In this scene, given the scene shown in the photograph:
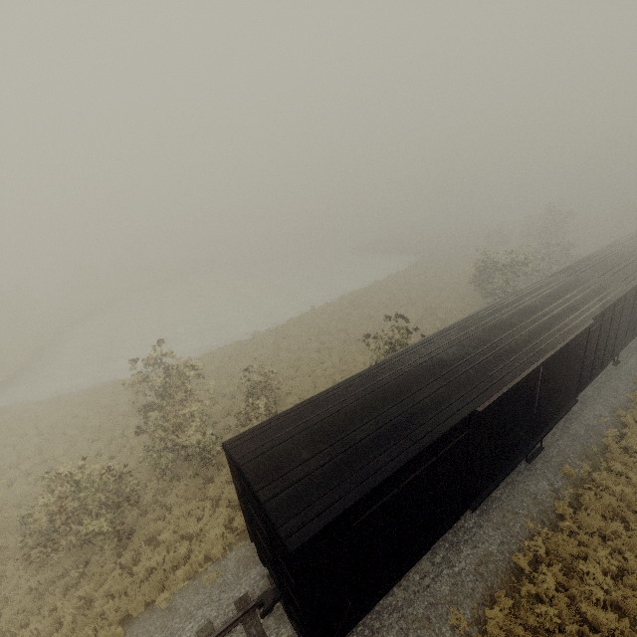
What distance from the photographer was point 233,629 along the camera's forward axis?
27.5 feet

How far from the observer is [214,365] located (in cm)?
2373

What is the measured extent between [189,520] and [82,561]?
145 inches

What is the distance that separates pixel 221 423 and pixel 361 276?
3304cm

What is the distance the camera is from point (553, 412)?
12.0m

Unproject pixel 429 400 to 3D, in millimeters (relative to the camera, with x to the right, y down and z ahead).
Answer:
(2918, 2159, 8375)

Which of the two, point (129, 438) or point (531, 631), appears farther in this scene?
point (129, 438)

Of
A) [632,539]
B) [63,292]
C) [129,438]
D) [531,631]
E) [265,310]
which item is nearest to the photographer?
[531,631]

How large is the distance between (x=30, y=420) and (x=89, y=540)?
11964mm

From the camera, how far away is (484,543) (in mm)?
9719

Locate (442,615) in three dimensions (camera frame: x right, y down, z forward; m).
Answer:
(3.21, 7.70, 8.25)

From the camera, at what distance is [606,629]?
299 inches

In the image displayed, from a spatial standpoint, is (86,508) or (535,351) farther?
(86,508)

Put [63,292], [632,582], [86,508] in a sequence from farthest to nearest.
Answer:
1. [63,292]
2. [86,508]
3. [632,582]

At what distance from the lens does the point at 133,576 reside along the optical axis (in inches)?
404

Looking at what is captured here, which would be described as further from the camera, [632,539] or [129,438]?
[129,438]

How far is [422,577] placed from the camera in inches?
354

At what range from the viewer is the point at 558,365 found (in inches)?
436
